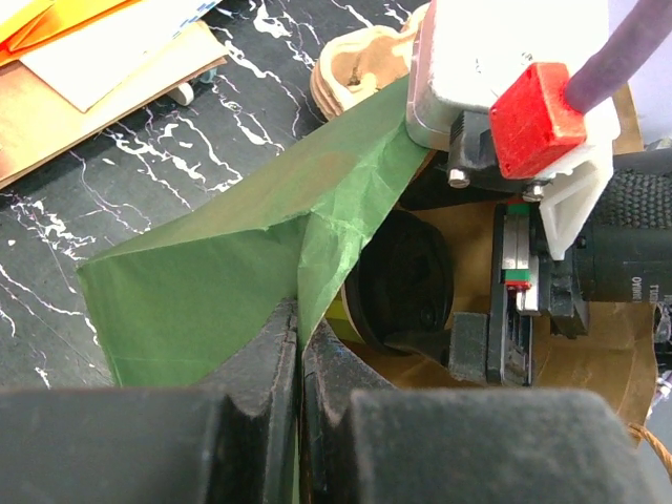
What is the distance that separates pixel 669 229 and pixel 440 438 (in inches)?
6.22

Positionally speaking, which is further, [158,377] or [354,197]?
[158,377]

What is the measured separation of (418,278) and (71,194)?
11.57 inches

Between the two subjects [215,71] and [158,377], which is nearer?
[158,377]

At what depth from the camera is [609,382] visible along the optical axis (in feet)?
0.746

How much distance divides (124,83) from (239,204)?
0.904ft

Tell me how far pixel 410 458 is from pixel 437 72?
0.101 metres

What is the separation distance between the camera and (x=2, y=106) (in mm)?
336

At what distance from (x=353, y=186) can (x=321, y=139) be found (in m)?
0.050

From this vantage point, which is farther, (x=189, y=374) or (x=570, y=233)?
(x=189, y=374)

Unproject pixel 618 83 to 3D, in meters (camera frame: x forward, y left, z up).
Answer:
(0.086, -0.052, 0.031)

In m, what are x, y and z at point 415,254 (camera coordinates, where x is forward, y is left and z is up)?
(0.294, -0.050, -0.002)

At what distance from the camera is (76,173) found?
14.74 inches

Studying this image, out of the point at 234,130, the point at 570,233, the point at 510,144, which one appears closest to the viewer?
the point at 510,144

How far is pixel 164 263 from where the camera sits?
0.587 feet

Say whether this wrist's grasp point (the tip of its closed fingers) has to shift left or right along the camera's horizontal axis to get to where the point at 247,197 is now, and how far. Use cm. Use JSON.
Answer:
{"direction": "left", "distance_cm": 2.0}

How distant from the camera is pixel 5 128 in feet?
1.087

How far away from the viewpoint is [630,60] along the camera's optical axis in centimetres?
8.2

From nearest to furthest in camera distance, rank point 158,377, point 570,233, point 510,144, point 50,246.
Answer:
point 510,144
point 570,233
point 158,377
point 50,246

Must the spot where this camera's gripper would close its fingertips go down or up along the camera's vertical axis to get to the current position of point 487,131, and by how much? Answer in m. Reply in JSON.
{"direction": "up", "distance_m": 0.048}

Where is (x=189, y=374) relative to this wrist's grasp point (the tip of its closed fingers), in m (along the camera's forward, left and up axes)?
(0.035, 0.049, -0.031)

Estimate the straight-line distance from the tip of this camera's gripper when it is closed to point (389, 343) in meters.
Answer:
0.120

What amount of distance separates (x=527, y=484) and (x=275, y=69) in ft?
1.579

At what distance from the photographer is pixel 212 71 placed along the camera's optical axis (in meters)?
0.433

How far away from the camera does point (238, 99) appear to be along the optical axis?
0.440 meters

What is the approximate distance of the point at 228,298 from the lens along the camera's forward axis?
154 mm

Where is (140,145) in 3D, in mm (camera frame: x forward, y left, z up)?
(398, 177, 96)
